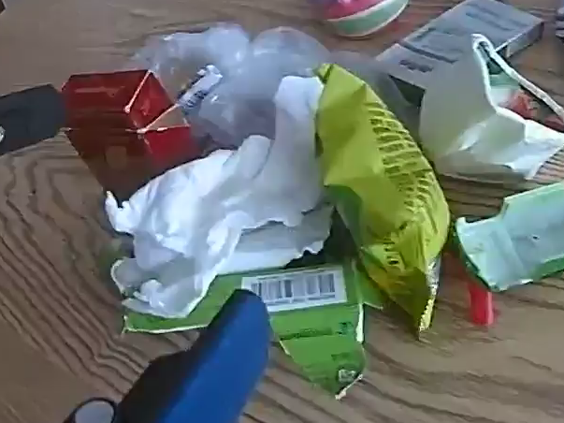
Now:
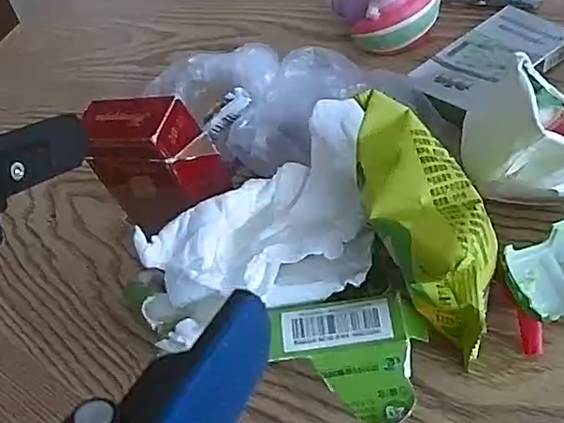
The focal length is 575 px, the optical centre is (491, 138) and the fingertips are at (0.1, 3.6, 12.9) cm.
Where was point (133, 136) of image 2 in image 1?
[107, 105]
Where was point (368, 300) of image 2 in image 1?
[325, 267]
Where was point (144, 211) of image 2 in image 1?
[116, 179]
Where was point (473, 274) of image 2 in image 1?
[420, 239]
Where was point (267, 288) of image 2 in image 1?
[227, 253]
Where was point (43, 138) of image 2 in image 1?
[23, 107]
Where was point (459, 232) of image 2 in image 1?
[406, 197]
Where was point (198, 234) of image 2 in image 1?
[166, 200]
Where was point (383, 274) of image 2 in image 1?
[340, 244]
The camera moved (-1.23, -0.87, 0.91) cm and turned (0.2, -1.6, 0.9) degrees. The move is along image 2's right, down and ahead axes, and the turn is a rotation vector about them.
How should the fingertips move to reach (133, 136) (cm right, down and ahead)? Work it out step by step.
In image 1: (107, 105)
Lens distortion: too large to triangulate
Depth by eye ~ 19.3 cm
Right of the camera ~ -14.0 cm
Down from the camera ~ -0.1 cm
From the fingertips = (right, down, depth) - fingertips = (-14.0, -0.1, 19.3) - (0.1, 3.6, 12.9) = (-14.1, -3.7, 6.4) cm
Between the fingers? no
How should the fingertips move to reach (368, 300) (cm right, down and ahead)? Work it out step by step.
In image 1: (325, 267)
Lens distortion: small
With the camera's turn undone = (325, 267) rotated by (-0.2, 1.6, -0.9) degrees = (344, 271)
Shift in y = 271 - 300 = -29 px
Pixels from centre = 271 - 138 = 133 px
Depth = (focal length * move down - pixels from centre * move ahead) / shift = (575 * (-0.87) - 133 * 0.91) / (-29) = (-500.25 - 121.03) / (-29) = -621.28 / (-29) = 21.4 cm
Right of the camera ~ -4.8 cm
Down from the camera ~ 6.3 cm
From the fingertips = (right, down, depth) - fingertips = (-4.8, 6.3, 21.4) - (0.1, 3.6, 12.9) = (-4.9, 2.7, 8.5) cm
Between the fingers? no
